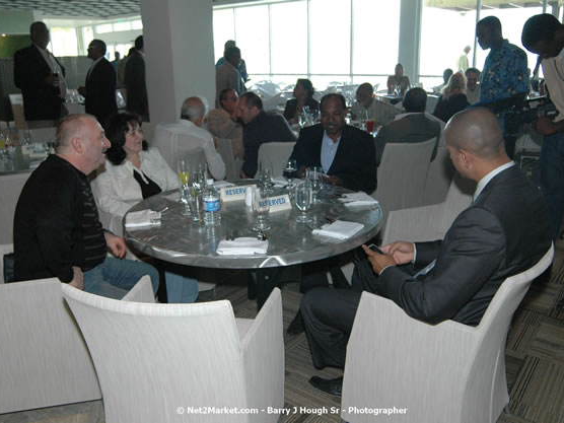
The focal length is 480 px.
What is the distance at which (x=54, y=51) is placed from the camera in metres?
24.5

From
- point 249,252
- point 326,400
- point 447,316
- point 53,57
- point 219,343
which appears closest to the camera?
point 219,343

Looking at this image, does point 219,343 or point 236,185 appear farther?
point 236,185

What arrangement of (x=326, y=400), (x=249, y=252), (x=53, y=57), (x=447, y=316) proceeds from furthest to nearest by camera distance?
(x=53, y=57) → (x=326, y=400) → (x=249, y=252) → (x=447, y=316)

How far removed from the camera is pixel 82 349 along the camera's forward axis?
2.11m

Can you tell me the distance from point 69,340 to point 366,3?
1279 centimetres

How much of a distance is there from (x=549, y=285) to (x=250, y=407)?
2.94 m

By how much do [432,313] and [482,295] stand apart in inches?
9.1

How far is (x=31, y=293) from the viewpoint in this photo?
1.93 m

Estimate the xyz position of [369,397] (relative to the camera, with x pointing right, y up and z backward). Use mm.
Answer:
(348, -737, -1906)

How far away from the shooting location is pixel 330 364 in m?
2.39

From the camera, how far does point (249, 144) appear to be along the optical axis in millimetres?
4569

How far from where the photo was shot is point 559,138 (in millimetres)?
3196

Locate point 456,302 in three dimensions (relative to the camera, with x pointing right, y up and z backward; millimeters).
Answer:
(587, -306, -1615)

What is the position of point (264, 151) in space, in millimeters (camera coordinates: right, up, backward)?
(-154, 518, -4135)

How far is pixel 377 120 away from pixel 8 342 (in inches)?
208

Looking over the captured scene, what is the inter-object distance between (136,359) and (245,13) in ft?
51.6

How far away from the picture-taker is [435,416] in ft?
5.71

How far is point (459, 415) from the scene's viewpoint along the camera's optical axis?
5.52 feet

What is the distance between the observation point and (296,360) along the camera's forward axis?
2.74 metres

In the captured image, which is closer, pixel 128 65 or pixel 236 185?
pixel 236 185

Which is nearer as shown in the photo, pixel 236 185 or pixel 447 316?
pixel 447 316

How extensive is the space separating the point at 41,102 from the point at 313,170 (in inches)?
184
